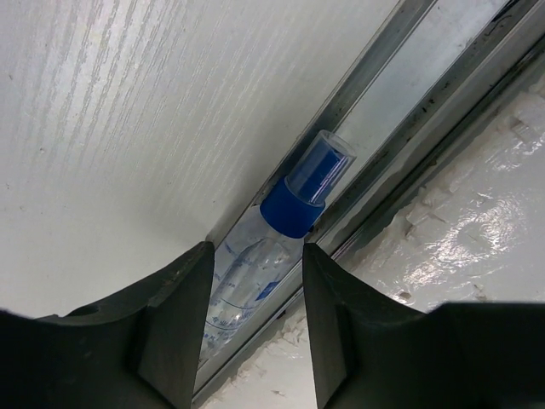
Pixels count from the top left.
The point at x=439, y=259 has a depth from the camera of 14.4 cm.
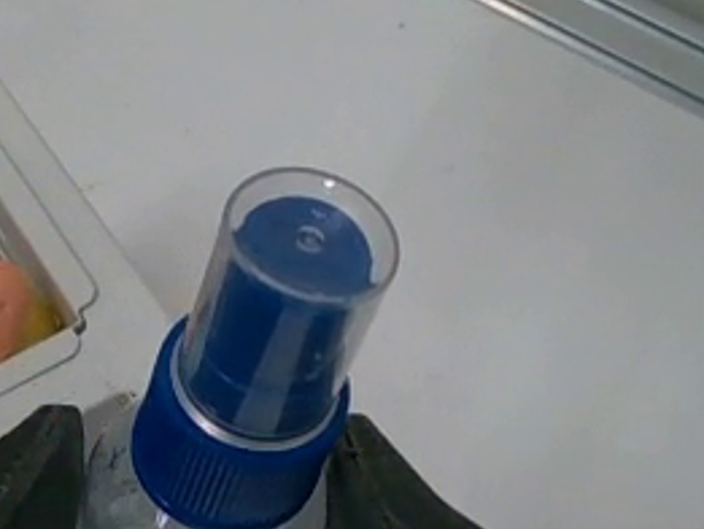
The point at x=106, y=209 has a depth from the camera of 37.4 cm.
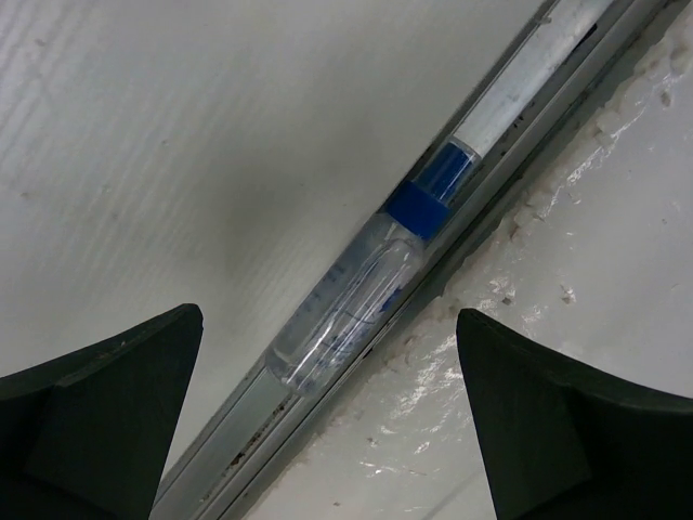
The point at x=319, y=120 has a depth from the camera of 15.0 cm.
